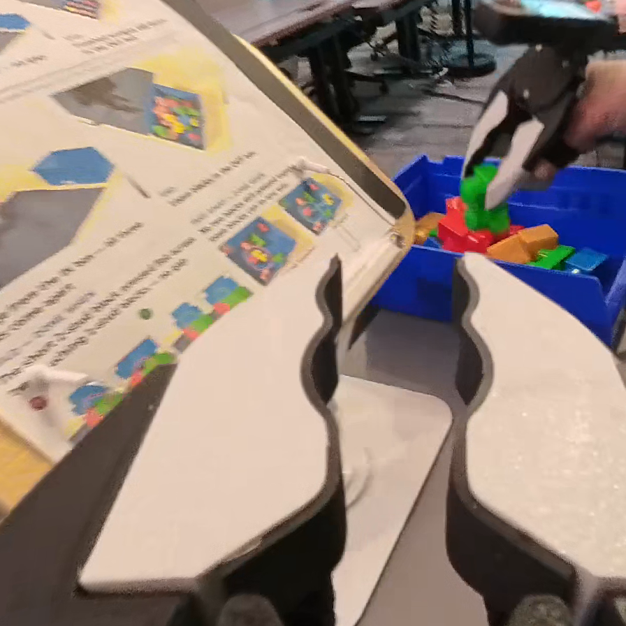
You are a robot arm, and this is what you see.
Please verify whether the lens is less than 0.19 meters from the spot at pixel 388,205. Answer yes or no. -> No
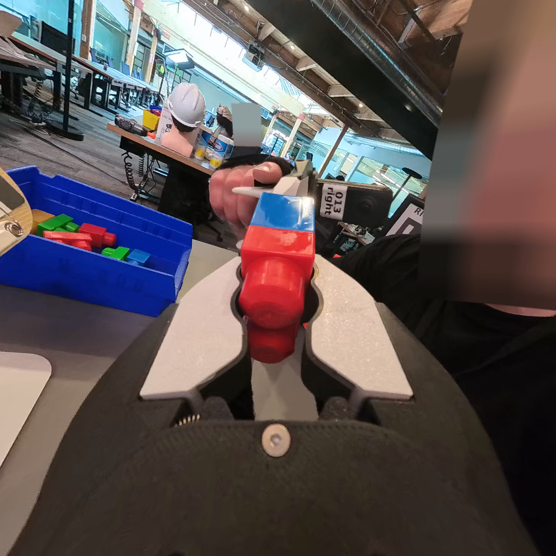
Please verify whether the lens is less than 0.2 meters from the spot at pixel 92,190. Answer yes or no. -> No
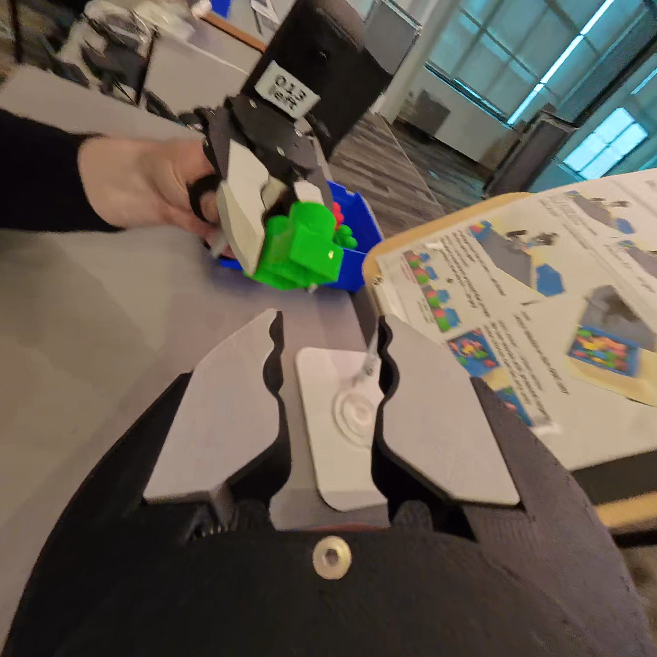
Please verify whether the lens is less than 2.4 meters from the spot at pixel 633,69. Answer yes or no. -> Yes
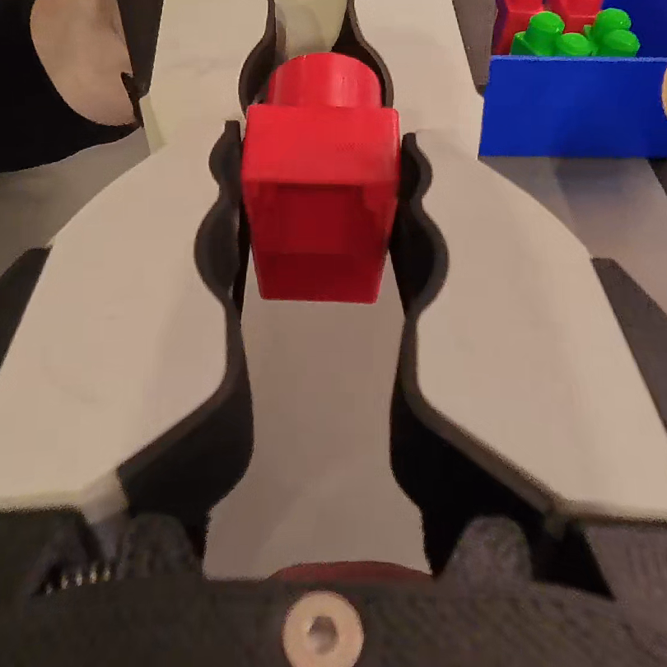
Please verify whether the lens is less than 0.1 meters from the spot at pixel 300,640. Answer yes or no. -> Yes
